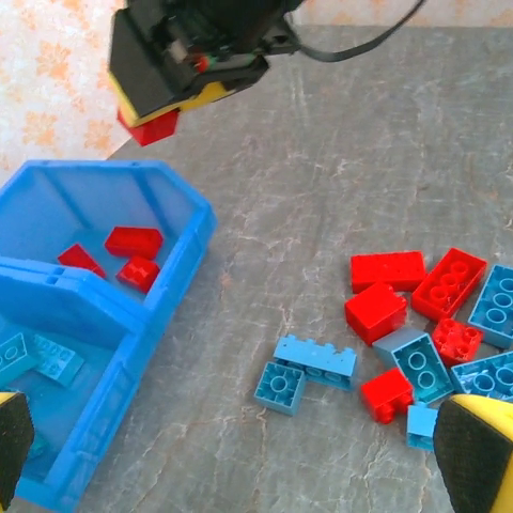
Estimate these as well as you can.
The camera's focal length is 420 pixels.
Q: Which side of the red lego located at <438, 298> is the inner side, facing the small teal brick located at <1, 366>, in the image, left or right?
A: left
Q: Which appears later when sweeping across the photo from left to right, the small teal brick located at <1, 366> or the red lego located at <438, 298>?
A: the red lego
